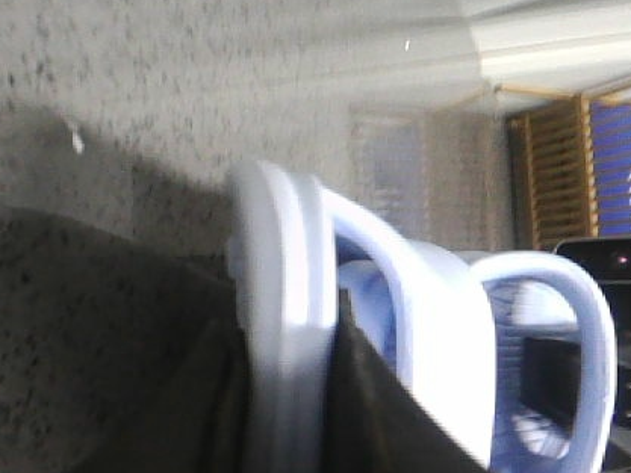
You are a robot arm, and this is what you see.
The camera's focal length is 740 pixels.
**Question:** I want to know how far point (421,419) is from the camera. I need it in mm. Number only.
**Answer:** 90

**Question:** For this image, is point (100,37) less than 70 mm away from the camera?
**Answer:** Nope

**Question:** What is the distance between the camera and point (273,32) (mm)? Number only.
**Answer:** 284

